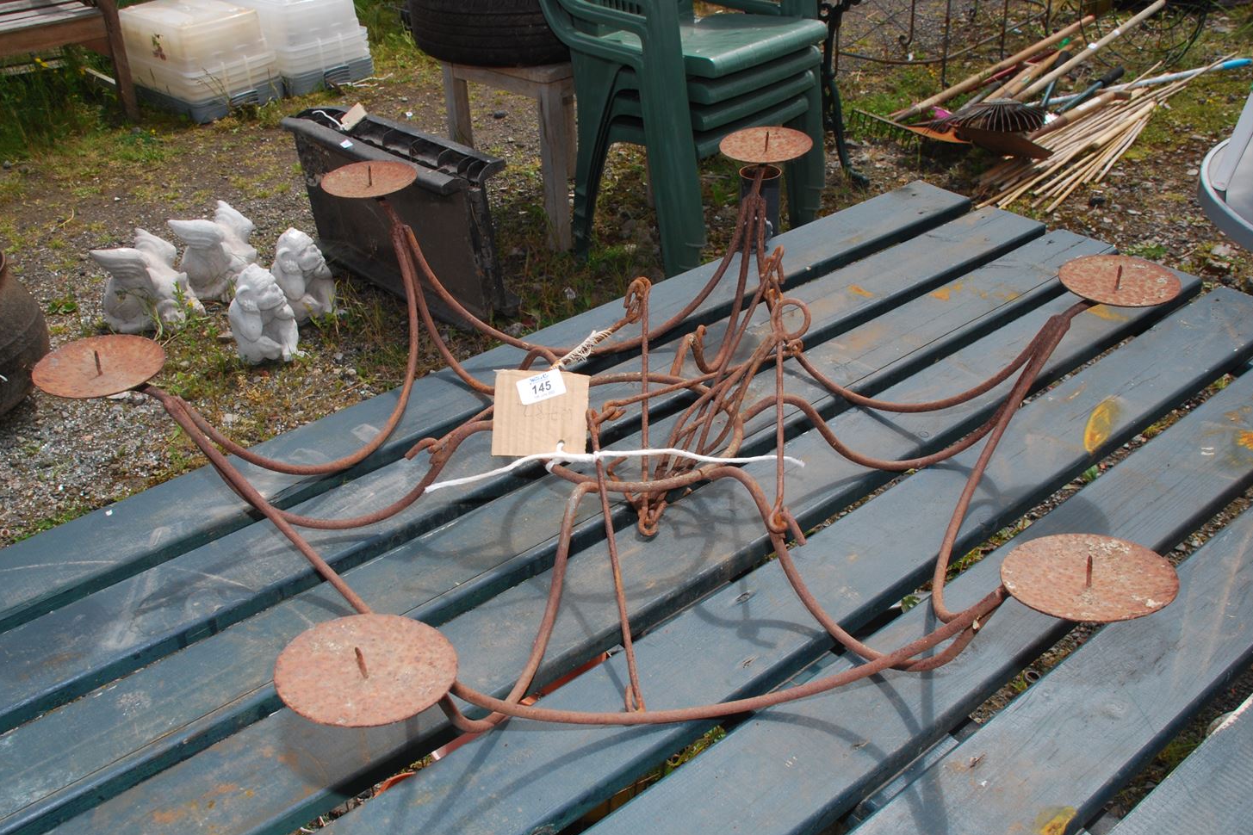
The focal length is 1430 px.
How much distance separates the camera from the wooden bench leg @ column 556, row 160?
335.4 cm
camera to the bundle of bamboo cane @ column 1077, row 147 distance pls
377.8 cm
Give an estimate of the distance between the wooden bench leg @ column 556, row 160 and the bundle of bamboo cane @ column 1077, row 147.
143.4 cm
